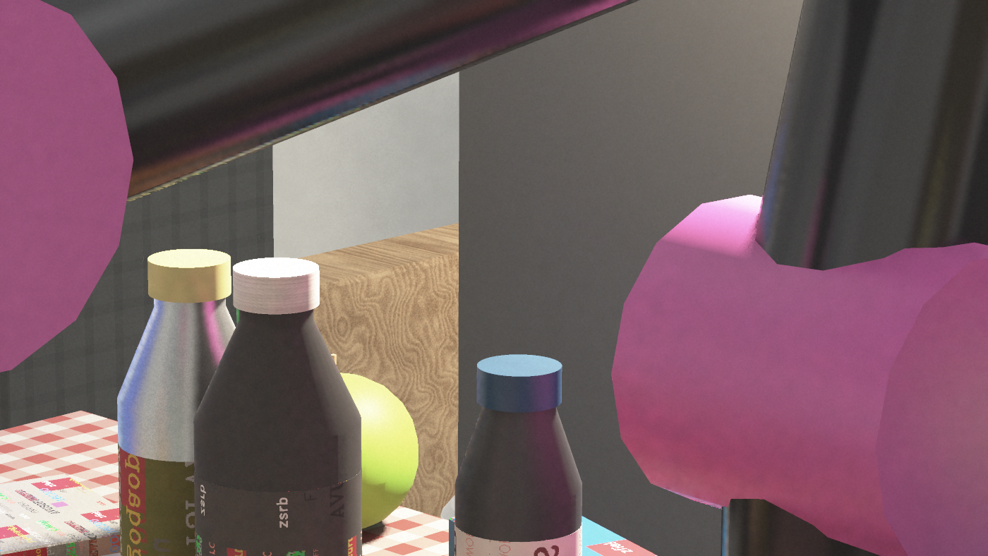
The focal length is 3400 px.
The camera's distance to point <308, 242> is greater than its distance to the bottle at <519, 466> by 317.3 cm.
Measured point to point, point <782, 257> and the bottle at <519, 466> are 13.9 cm apart.
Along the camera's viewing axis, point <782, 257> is 110.2 cm out.
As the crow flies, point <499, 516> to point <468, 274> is 68.0 cm.
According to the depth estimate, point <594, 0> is 102.2 cm from the camera.
